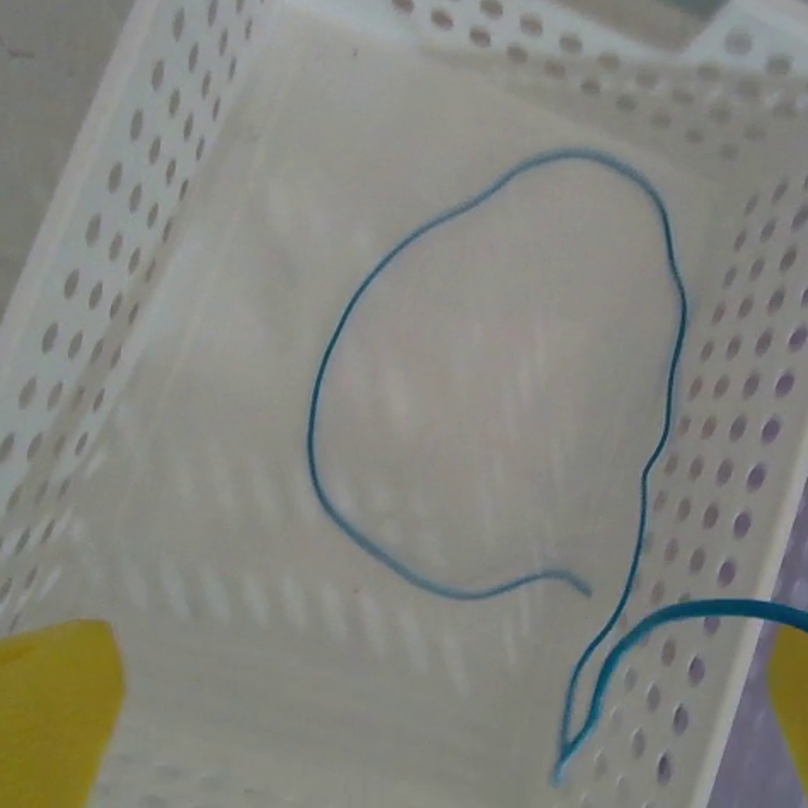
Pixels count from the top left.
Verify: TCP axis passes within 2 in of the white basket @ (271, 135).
No.

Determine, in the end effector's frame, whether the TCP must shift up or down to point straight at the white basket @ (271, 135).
It's up.

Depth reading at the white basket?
It's 9.6 in away.

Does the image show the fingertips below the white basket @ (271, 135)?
Yes.

